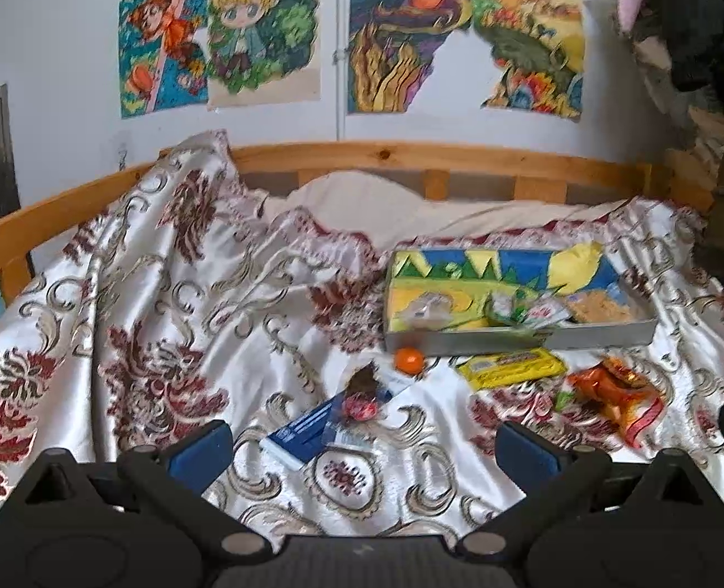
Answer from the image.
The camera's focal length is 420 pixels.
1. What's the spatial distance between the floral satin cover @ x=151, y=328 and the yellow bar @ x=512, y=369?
38.6 centimeters
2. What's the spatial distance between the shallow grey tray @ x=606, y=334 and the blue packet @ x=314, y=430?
35.4 centimeters
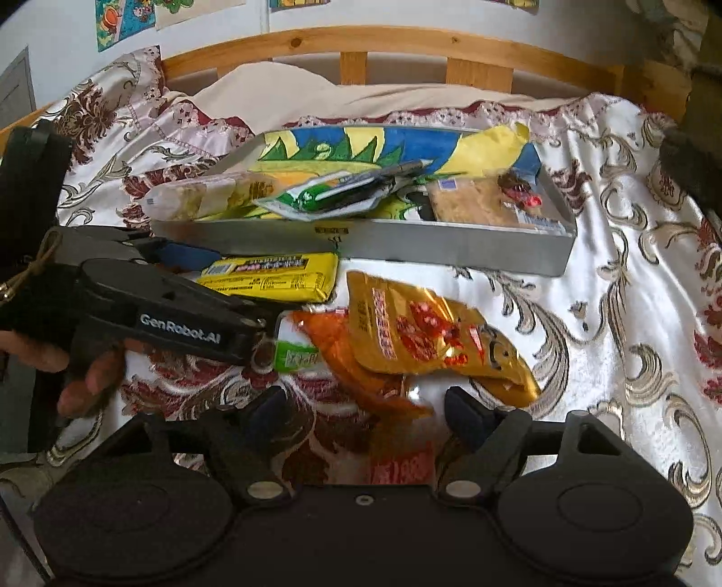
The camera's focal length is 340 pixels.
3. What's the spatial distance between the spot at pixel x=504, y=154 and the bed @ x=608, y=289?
23.0 centimeters
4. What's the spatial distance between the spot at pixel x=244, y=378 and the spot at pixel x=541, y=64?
64.4 centimeters
